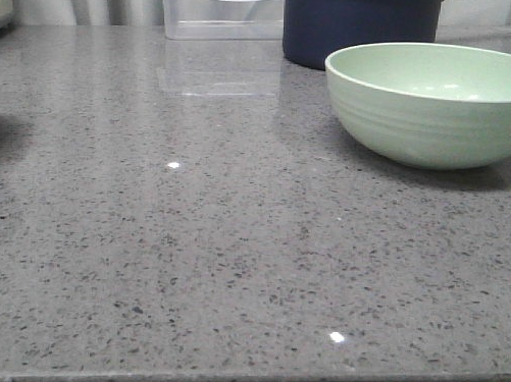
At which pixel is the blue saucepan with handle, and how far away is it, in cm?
(349, 0), 47.3 cm
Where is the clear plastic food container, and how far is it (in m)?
(231, 5), 0.817 m
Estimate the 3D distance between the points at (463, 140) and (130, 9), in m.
0.621
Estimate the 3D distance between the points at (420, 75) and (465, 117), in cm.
12.8
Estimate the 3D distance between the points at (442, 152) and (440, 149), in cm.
0.3
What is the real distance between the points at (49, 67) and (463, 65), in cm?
59.2
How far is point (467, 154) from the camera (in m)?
0.267
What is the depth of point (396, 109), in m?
0.266
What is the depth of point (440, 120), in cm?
25.7
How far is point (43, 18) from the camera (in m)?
0.745
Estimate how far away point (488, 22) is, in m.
0.764
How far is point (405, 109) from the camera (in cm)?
26.3
